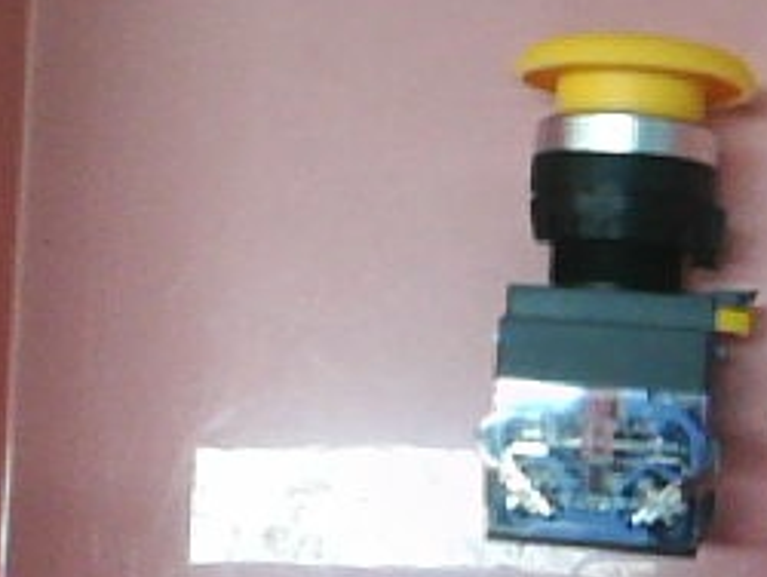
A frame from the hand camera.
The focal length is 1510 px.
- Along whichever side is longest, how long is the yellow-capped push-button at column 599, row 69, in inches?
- approximately 1.5 inches
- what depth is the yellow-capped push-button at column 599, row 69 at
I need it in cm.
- approximately 23.6 centimetres
